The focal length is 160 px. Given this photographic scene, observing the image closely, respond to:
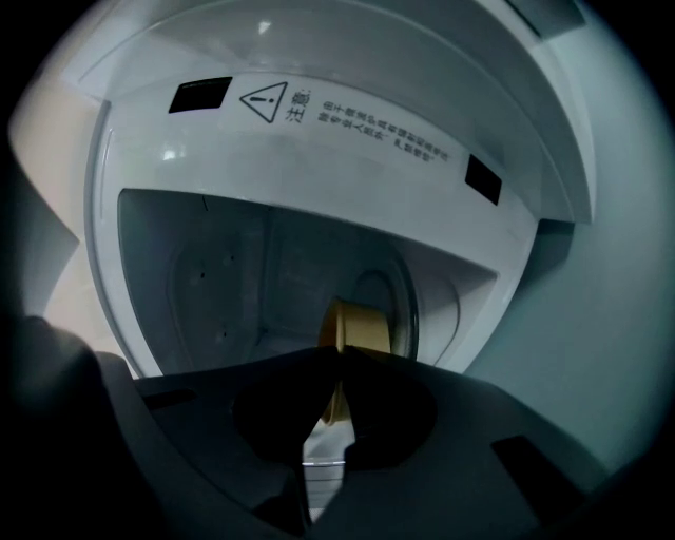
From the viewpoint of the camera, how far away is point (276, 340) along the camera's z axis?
35.7cm

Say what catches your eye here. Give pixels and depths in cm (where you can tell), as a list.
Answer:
- container (364, 326): 12.5 cm
- warning triangle (263, 102)
- round turntable (396, 301)

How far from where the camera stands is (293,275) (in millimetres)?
318

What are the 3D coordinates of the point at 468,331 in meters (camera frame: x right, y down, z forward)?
(0.079, 0.037, 0.079)

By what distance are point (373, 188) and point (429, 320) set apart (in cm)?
10.4

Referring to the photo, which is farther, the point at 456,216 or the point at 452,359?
the point at 452,359

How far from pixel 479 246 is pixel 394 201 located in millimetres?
41

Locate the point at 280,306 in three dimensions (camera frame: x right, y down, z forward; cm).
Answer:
(-13.4, 7.9, 34.4)

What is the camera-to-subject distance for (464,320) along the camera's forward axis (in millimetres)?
81

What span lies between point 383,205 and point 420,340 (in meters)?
0.112

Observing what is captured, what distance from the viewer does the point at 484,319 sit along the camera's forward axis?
0.245 ft

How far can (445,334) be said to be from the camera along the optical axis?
0.305 feet

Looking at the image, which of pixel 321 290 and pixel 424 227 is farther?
pixel 321 290

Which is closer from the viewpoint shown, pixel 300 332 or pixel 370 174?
pixel 370 174

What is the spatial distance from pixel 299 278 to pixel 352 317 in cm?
21.9

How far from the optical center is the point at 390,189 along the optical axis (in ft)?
0.163

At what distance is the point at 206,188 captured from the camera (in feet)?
0.125

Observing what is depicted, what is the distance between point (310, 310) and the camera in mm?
357
